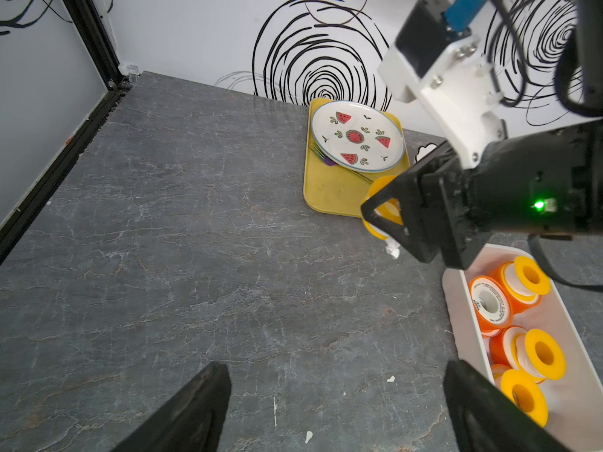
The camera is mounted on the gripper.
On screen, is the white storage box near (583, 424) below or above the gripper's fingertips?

below

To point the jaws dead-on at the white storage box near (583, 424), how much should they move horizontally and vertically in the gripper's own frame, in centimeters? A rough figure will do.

31 centimeters right, 26 centimeters down

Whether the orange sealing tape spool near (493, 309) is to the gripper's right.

yes

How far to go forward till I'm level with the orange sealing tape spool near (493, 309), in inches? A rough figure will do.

8 inches

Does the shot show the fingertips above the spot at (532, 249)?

no

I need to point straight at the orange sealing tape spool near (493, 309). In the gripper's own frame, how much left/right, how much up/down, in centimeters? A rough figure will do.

22 centimeters right, 17 centimeters down

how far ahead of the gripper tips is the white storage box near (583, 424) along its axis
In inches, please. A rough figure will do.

4 inches

